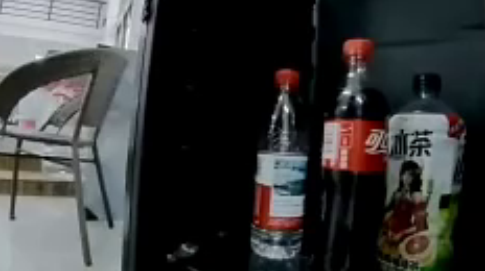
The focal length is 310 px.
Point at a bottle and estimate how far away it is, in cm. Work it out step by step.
Position in the image: (356, 130)
Edge pixels: (322, 162), (385, 164)
Size in pixels = √((385 − 322)² + (164 − 162)²) = 63 px
True size ≈ 5.8 cm
Depth = focal length × true size / size in pixels = 310 × 5.8 / 63 = 28.5 cm
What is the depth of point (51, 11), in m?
7.070
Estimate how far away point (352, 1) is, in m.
0.483
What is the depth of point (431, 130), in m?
0.280
